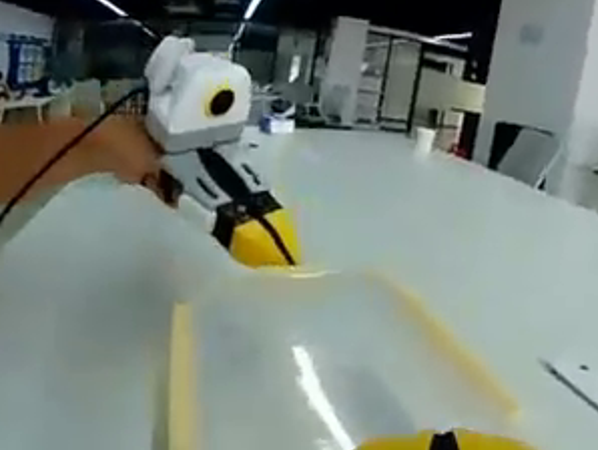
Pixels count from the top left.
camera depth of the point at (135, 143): 334 mm
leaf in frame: no
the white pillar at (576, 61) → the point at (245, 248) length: 2950 mm
